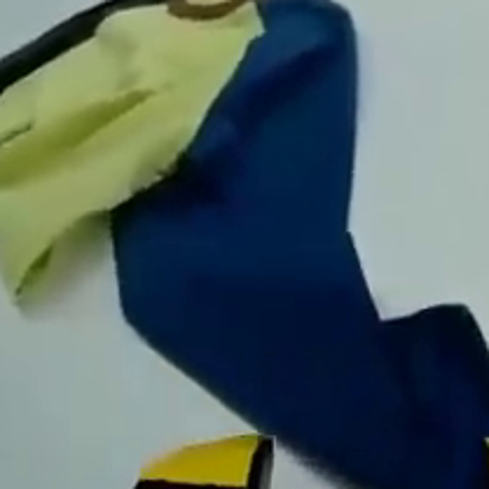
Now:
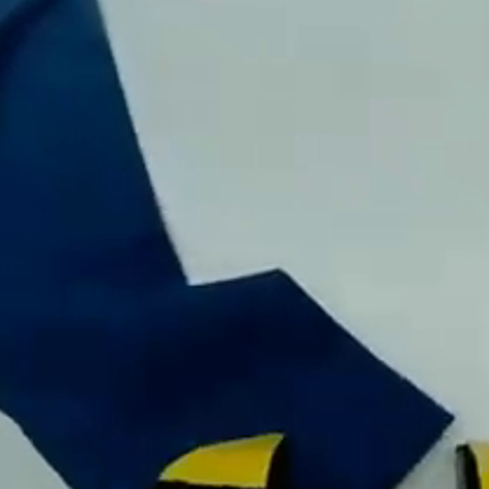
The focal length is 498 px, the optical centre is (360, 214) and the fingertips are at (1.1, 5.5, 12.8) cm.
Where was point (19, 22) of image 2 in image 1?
[293, 72]
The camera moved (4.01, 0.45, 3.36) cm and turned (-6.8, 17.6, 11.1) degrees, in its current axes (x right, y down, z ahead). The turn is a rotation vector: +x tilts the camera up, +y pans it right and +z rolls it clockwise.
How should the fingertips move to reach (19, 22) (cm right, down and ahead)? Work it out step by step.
Match in image 1: (293, 72)
Lens distortion: too large to triangulate
Depth by eye ~ 20.2 cm
Right of the camera ~ -18.0 cm
Down from the camera ~ -10.1 cm
From the fingertips = (right, down, depth) - fingertips = (-18.0, -10.1, 20.2) - (1.1, 5.5, 12.8) = (-19.1, -15.6, 7.4) cm
Is that point where the fingertips would close? no
